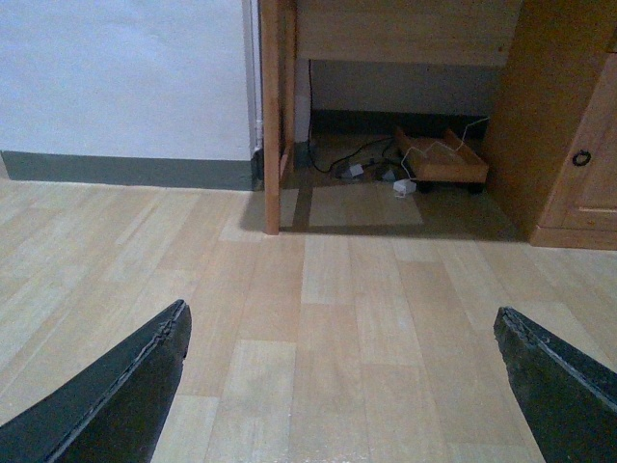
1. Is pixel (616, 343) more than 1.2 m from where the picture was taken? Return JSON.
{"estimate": false}
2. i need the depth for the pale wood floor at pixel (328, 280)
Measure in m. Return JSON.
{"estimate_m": 0.959}
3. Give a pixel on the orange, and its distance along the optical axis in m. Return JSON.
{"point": null, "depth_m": null}
